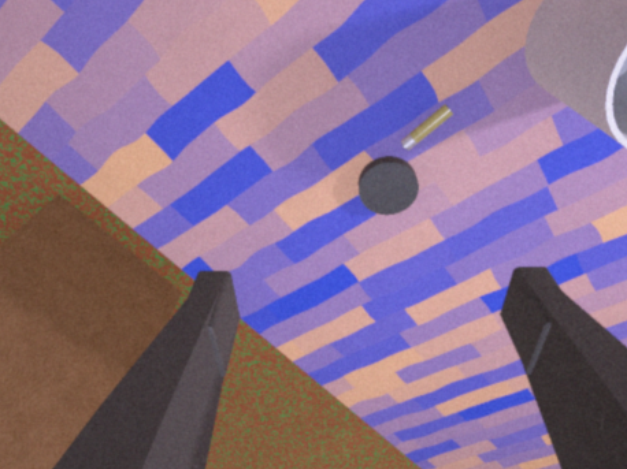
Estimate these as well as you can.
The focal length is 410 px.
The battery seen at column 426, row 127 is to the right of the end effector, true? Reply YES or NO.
YES
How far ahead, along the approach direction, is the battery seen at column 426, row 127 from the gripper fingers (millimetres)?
Close to 217 millimetres.
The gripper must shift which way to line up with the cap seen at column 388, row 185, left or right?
Right, I think.
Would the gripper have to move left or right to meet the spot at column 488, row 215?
Hmm, right.
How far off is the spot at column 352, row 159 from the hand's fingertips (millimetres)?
Approximately 237 millimetres.
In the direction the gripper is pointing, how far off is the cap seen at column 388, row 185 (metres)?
Roughly 0.214 metres.
